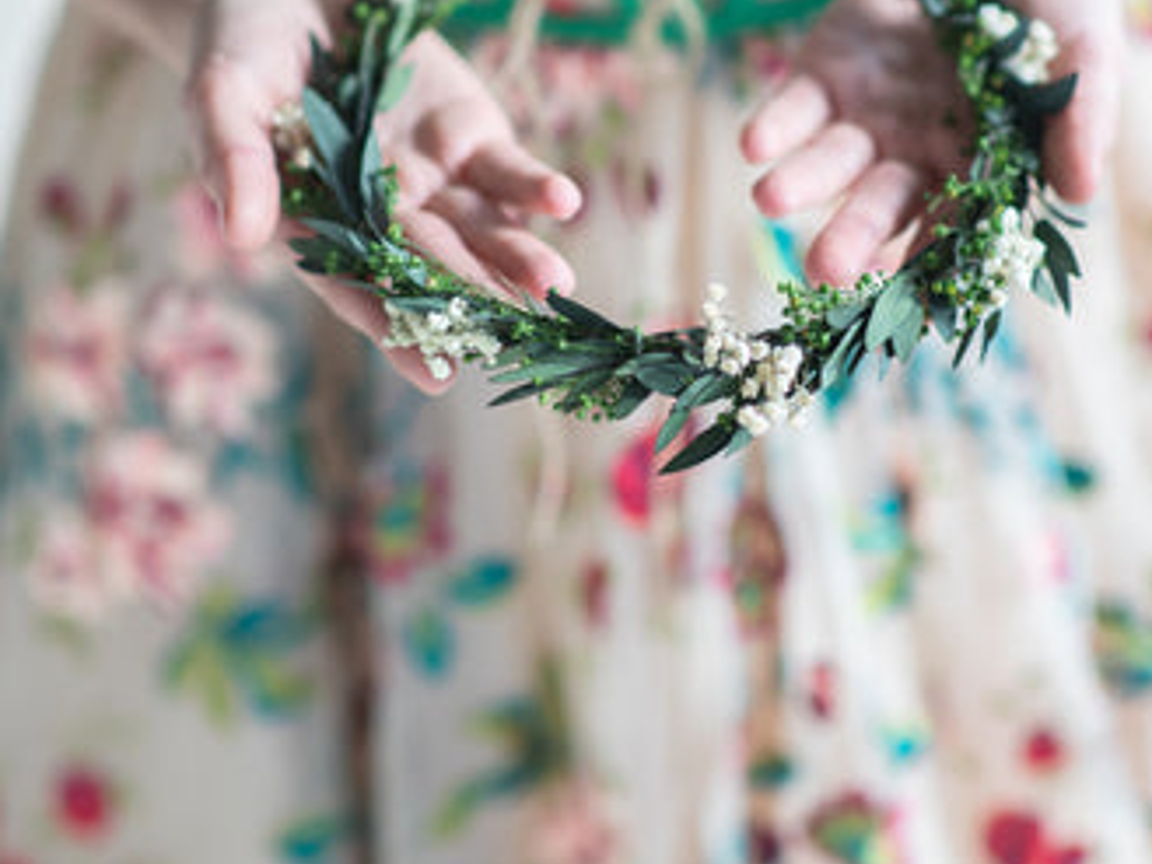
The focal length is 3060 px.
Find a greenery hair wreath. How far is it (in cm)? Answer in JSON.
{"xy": [709, 355], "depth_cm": 73.5}
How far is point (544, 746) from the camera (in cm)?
103.9
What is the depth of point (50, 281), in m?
1.059
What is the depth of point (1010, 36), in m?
0.829
